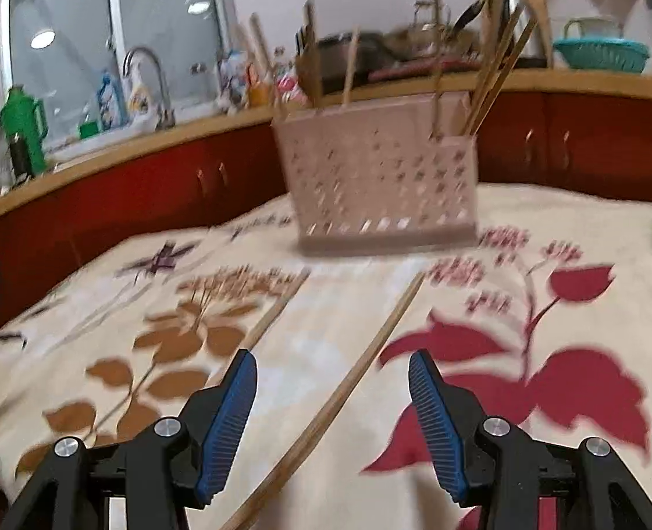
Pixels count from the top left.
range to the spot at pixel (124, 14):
113.9 centimetres
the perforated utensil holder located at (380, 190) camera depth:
32.0 centimetres
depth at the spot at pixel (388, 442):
15.7 centimetres
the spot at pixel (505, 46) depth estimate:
21.4 centimetres
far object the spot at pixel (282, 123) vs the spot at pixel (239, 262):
The spot at pixel (239, 262)
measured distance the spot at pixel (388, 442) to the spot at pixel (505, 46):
28.3 centimetres
